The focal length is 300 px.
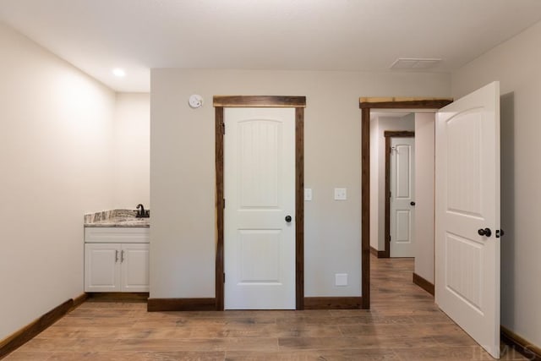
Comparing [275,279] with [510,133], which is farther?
[275,279]

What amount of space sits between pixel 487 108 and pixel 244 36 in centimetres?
194

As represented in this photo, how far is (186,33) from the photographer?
7.45ft

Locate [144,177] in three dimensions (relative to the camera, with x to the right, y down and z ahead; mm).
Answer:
(-1625, -33, 3828)

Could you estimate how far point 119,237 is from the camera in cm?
317

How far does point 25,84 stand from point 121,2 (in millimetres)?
1202

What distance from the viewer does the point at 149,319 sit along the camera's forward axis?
2781 millimetres

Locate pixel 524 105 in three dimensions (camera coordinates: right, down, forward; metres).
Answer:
(1.93, -0.57, 2.25)

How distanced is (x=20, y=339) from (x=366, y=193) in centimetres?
320

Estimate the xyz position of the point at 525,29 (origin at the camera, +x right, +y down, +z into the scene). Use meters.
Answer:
(1.90, -1.13, 2.21)

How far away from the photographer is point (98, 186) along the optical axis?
3.44 metres

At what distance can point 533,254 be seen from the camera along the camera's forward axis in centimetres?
217

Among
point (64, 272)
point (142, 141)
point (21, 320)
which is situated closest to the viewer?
point (21, 320)

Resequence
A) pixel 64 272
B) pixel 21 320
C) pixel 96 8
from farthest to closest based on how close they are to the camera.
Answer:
pixel 64 272, pixel 21 320, pixel 96 8

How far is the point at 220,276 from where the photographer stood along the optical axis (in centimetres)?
296

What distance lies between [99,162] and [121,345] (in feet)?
6.68

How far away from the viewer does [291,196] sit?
2.98 meters

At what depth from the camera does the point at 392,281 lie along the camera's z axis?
12.6ft

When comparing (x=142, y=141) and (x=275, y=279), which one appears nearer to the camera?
(x=275, y=279)

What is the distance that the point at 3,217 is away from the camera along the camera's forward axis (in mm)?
2201

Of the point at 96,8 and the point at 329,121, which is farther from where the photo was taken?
the point at 329,121

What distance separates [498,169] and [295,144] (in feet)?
5.43

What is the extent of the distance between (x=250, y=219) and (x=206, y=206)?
0.46 metres
